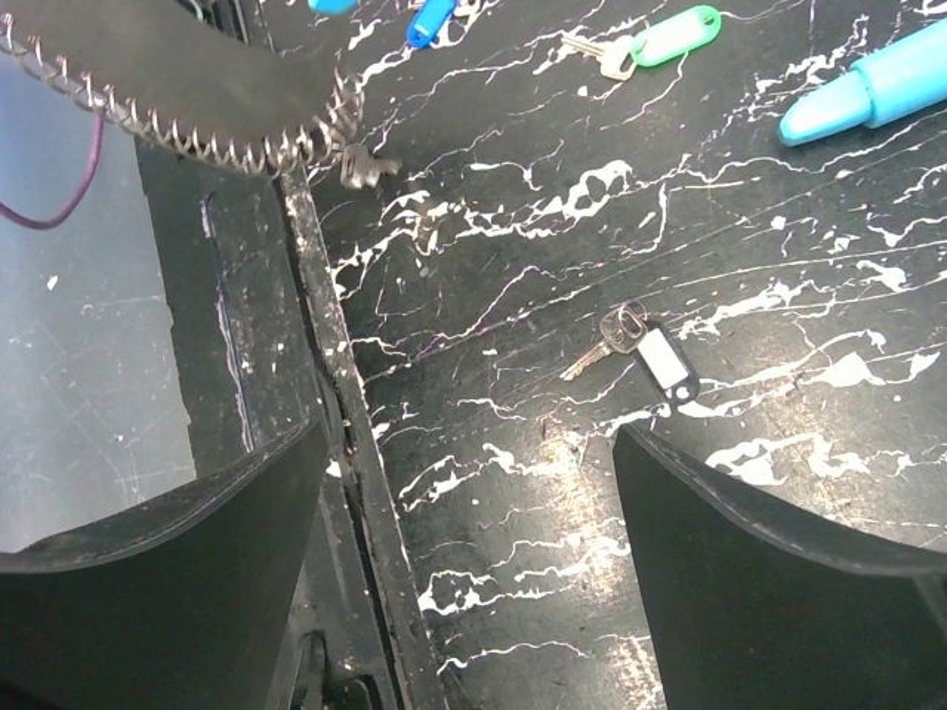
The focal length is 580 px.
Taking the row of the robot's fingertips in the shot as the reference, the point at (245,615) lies below it.
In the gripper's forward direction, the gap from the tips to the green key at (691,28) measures 263 millimeters.
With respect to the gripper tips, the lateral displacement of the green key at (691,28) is 121 millimeters to the right.
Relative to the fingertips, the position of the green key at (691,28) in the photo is higher.
